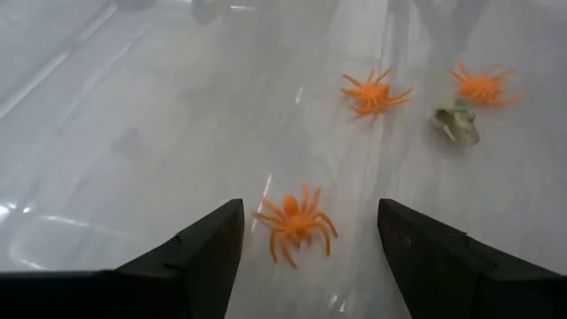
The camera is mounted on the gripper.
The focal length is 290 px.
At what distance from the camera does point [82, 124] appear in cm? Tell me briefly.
Along the camera's viewing axis, point [82, 124] is 14.0 centimeters out.
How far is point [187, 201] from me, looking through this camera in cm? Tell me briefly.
Along the camera's viewing axis, point [187, 201] is 11.6 centimeters out.
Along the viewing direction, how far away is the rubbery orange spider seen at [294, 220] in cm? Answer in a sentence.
The photo places the rubbery orange spider seen at [294, 220] at a depth of 10.9 centimeters.
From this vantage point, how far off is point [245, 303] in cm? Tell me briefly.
The camera's distance to point [245, 303] comes out to 9.5 centimeters.
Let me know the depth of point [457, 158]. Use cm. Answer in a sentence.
Relative to the camera, point [457, 158] sits at a depth of 12.1 centimeters.
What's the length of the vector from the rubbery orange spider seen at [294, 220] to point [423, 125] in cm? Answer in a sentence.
The distance separating the rubbery orange spider seen at [294, 220] and point [423, 125] is roughly 7.5 centimeters.
